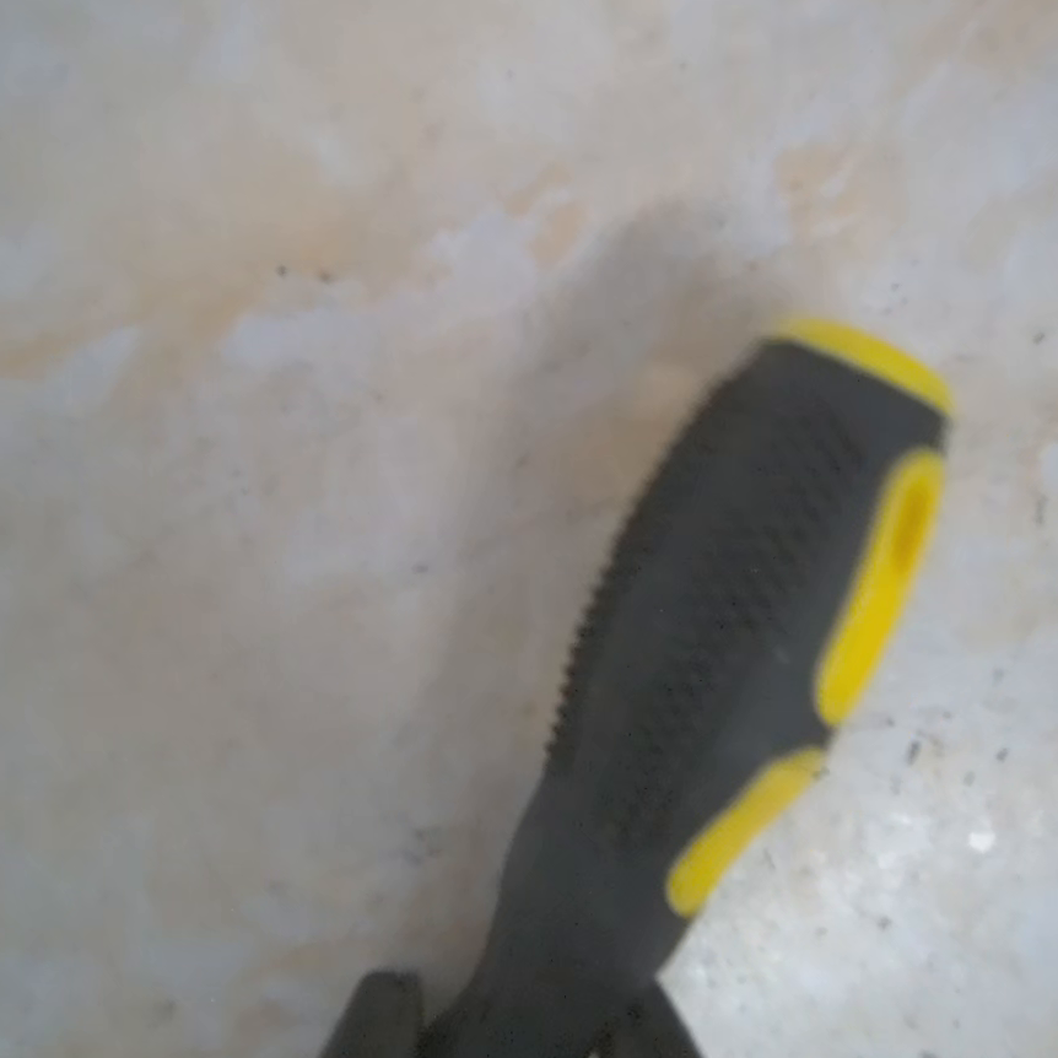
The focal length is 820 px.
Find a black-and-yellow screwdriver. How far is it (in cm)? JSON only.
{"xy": [697, 708], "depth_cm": 6.8}
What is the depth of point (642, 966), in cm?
7.5
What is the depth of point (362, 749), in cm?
8.8
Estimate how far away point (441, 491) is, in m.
0.084
